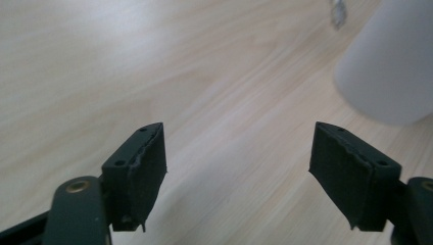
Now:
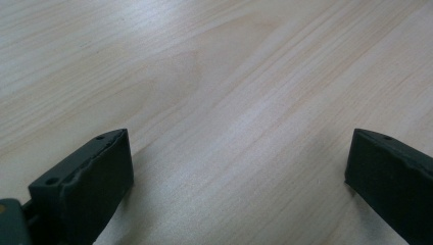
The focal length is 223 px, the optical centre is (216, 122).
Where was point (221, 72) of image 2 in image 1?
[167, 118]
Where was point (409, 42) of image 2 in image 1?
[307, 97]
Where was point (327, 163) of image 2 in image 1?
[236, 188]
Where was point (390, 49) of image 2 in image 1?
[294, 102]
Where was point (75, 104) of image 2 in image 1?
[48, 141]
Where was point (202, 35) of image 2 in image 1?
[155, 86]
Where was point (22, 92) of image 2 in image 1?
[3, 130]
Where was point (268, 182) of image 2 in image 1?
[193, 202]
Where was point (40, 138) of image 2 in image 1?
[17, 169]
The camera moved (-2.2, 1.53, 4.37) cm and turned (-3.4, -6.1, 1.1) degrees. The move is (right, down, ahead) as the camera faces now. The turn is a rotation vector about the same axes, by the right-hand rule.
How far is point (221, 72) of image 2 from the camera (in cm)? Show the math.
In image 1: (167, 118)
Lens distortion: small
Corrected for the turn = (167, 118) rotated by (3.4, 6.1, -1.1) degrees = (191, 106)
Disparity in y = 106 - 72 = 34 px
Pixels from centre = 106 - 122 = -16 px
Depth = (focal length * move down - pixels from centre * move ahead) / disparity = (223 * 1.53 - (-16) * 4.37) / 34 = (341.19 - (-69.92)) / 34 = 411.11 / 34 = 12.1 cm
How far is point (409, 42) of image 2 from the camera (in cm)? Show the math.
In image 1: (307, 97)
Lens distortion: small
Corrected for the turn = (307, 97) rotated by (3.4, 6.1, -1.1) degrees = (336, 80)
Disparity in x = 336 - 409 = -73 px
Pixels from centre = 336 - 216 = 120 px
Depth = (focal length * move right - pixels from centre * move ahead) / disparity = (223 * (-2.2) - 120 * 4.37) / (-73) = (-490.6 - 524.4) / (-73) = -1015 / (-73) = 13.9 cm
